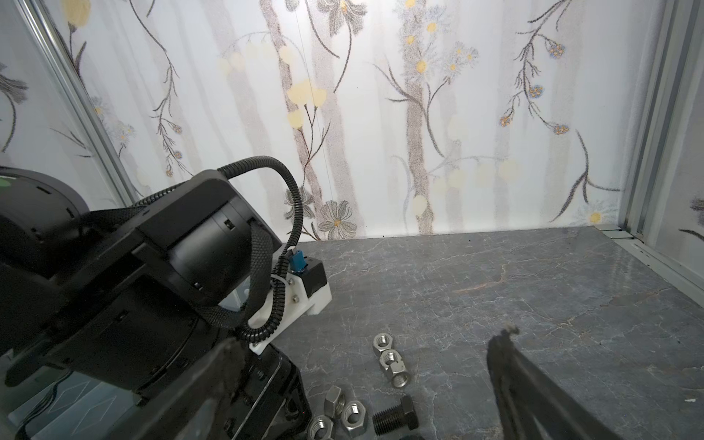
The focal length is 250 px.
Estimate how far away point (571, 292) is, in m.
0.337
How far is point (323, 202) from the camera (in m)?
0.606
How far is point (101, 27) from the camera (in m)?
0.554
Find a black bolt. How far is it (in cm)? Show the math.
Position in the image: (397, 417)
Edges: (373, 421), (415, 410)
Span in pixels = √((415 − 373)² + (421 − 410)²) = 43 px
Actual span ≈ 4.1 cm
Depth = focal length × actual span ÷ span in pixels = 250 × 4.1 ÷ 43 = 23.8 cm
